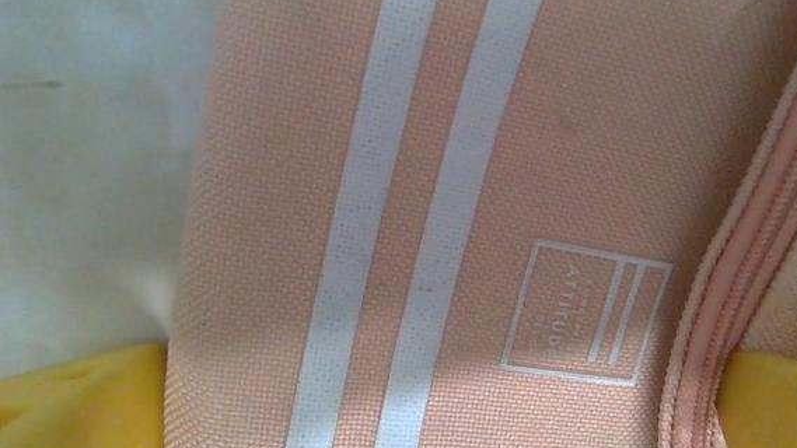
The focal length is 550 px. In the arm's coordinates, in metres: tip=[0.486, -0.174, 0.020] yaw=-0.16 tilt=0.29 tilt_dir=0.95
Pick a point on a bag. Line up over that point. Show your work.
Bag: pixel (483, 248)
Going straight down, the gripper lands at: (443, 377)
Offset right in the image: about 0.005 m
Offset up in the image: about 0.024 m
Image right, in the arm's axes = (cos(yaw), sin(yaw)) = (cos(-0.16), sin(-0.16)) = (0.987, -0.159)
Image up, in the arm's axes = (-sin(yaw), cos(yaw)) = (0.159, 0.987)
Move = offset right * image right + offset up * image up = 0.005 * (0.987, -0.159) + 0.024 * (0.159, 0.987) = (0.009, 0.023) m
Goal = tip + move = (0.486, -0.174) + (0.009, 0.023) = (0.495, -0.151) m
Length of the move = sqrt(0.009^2 + 0.023^2) = 0.025 m
Lined up before moving (within 0.02 m)? 0.025 >= 0.02, so no
